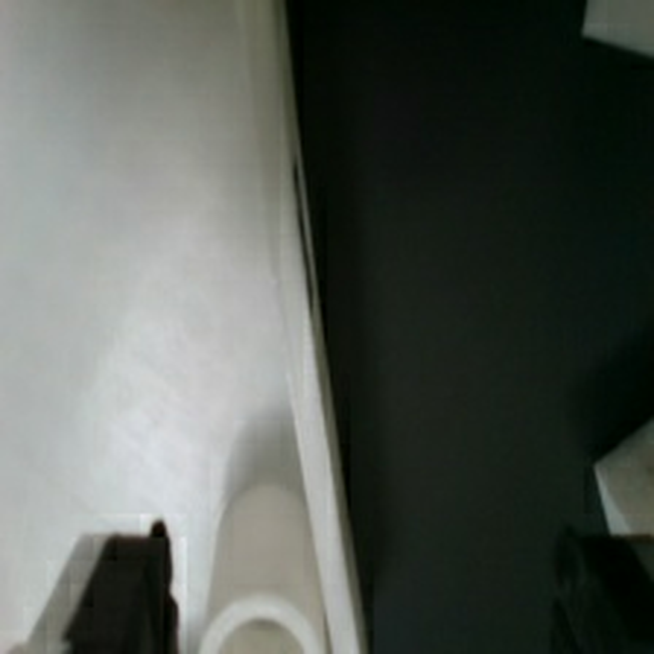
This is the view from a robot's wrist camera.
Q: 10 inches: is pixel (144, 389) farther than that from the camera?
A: no
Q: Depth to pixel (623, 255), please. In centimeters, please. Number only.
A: 13.1
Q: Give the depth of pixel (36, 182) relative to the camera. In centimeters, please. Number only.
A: 11.5
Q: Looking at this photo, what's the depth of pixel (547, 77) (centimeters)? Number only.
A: 11.9
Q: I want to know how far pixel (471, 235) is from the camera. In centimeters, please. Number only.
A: 12.8
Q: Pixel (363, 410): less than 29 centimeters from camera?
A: yes
